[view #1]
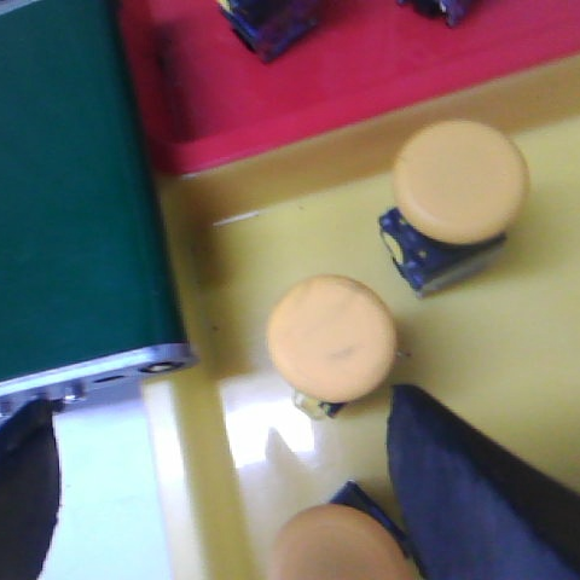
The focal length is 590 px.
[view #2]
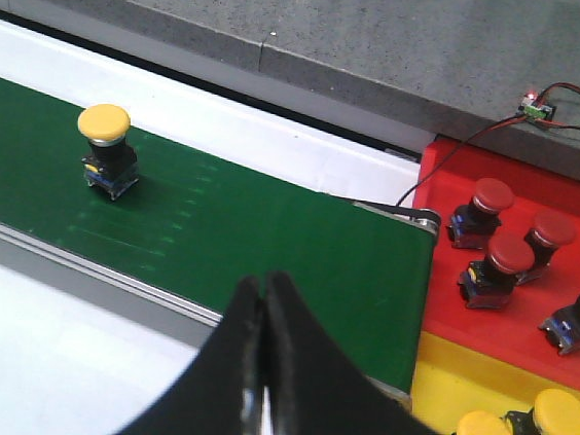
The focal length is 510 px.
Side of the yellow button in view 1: right.
